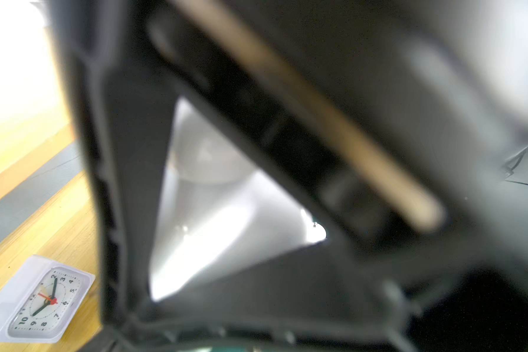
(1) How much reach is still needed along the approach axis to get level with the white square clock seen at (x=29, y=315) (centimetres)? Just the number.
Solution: 4.9
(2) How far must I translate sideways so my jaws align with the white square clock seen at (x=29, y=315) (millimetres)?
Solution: 210 to the left
